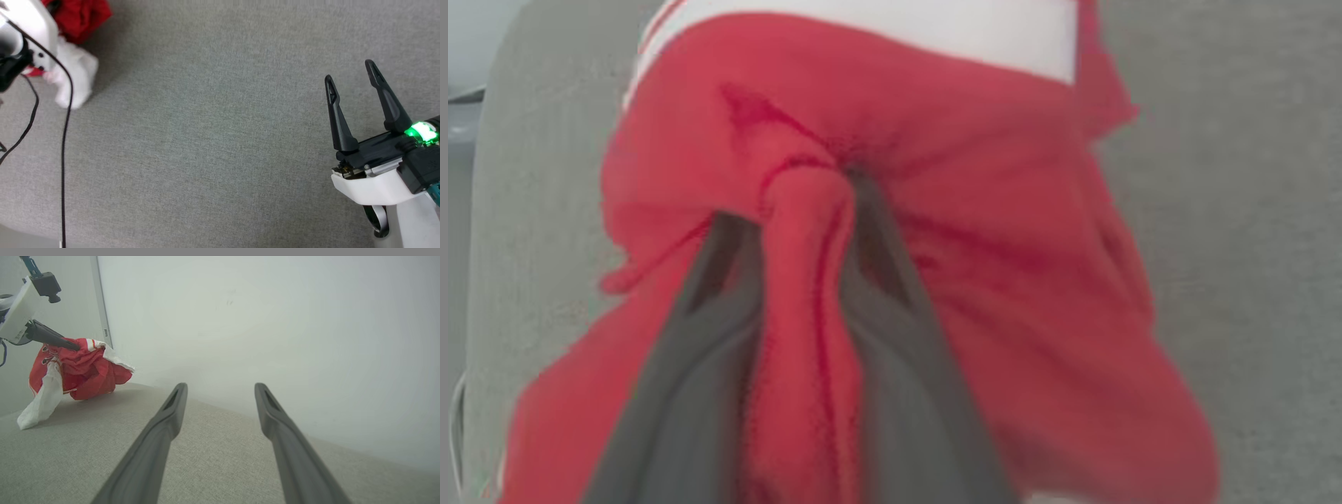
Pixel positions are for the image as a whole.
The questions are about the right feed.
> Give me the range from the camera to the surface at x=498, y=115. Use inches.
Roughly 12.7 inches.
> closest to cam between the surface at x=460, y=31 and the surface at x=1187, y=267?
The surface at x=1187, y=267.
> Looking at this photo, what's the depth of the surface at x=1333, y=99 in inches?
Roughly 8.5 inches.
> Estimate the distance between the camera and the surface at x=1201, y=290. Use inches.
Roughly 8.5 inches.
